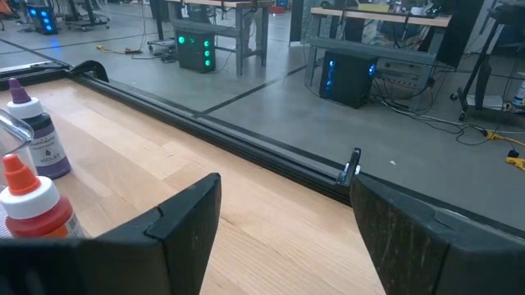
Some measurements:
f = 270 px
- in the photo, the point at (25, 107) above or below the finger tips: above
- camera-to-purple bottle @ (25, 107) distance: 11 inches
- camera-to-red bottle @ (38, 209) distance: 7 inches
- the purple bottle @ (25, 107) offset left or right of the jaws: left: 10 inches
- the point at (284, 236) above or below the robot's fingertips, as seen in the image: below
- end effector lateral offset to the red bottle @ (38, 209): left: 6 inches
